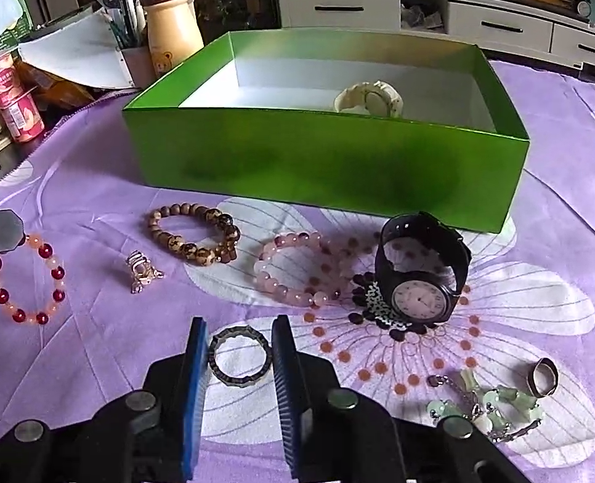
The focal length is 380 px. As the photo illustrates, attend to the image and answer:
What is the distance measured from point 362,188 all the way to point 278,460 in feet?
0.549

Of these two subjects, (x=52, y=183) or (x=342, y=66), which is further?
(x=342, y=66)

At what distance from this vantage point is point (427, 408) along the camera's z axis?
0.519ft

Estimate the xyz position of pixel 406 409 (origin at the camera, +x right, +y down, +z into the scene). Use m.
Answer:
(0.054, 0.079, 0.163)

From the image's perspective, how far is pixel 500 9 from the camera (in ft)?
4.609

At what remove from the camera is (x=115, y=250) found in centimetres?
24.3

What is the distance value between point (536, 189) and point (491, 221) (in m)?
0.086

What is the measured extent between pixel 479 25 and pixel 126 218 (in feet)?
6.302

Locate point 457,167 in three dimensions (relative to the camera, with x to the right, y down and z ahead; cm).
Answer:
(9.7, -4.3, 21.0)

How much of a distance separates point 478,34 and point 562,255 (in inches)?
71.58

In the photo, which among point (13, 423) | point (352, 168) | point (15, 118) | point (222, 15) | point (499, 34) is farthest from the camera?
point (222, 15)

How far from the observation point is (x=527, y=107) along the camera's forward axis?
37.6 cm

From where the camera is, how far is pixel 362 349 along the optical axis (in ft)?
0.608

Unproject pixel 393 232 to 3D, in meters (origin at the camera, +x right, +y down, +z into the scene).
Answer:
(0.061, -0.006, 0.233)

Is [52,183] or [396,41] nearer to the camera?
[52,183]

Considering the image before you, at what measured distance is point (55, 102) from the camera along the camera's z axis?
42.3 centimetres

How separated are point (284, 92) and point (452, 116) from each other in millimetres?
186

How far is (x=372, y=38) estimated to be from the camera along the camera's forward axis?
1.136 feet

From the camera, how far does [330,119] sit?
21.1 cm

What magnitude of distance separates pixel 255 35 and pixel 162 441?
40.7 cm

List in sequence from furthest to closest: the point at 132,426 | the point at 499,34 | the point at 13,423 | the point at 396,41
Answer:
the point at 499,34 → the point at 396,41 → the point at 13,423 → the point at 132,426

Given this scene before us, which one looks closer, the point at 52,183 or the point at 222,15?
the point at 52,183

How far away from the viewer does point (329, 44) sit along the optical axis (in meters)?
0.363
